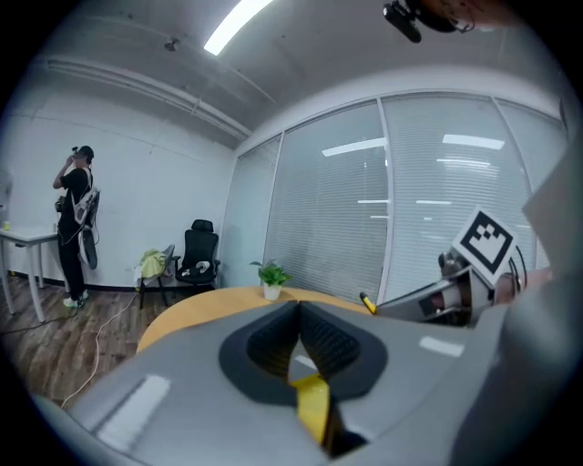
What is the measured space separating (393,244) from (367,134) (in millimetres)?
864

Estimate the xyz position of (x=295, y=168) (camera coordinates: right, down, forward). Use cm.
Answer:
(1.0, -62.3, 127.8)

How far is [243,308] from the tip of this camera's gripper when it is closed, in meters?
0.590

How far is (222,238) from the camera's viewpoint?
2.014 m

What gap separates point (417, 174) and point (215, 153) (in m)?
2.741

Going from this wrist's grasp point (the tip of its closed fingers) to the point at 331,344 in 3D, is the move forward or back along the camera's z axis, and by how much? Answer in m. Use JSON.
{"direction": "back", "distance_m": 0.042}

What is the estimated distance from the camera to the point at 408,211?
690 millimetres

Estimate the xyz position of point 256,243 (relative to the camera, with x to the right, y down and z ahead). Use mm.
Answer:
(-419, 126, 1475)

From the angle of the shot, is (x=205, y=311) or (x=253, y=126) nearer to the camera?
(x=205, y=311)

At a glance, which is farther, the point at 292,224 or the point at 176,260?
the point at 176,260

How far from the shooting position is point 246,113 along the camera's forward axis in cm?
207.5

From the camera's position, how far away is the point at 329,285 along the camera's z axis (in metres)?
0.935

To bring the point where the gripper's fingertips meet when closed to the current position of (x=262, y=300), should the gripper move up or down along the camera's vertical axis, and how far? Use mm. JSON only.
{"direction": "down", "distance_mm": 315}

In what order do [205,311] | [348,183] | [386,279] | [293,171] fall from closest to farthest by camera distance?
[205,311]
[386,279]
[348,183]
[293,171]

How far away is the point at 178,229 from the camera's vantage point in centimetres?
170.5

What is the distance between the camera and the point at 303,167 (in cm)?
121.8

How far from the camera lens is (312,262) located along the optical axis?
3.406 ft

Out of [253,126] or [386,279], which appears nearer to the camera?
[386,279]

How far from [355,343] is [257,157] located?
2.098m

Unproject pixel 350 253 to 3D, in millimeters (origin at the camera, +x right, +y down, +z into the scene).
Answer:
(375, 145, 881)

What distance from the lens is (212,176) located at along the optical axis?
202.5 centimetres

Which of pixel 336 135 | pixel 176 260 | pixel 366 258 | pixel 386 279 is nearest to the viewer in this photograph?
pixel 386 279

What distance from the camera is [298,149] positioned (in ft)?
4.233

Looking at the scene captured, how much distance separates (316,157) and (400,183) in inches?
28.98

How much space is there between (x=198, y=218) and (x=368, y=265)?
7.640 feet

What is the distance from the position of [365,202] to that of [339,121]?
0.852 m

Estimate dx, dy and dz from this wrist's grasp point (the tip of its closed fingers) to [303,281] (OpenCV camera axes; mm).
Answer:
(66, 347, 953)
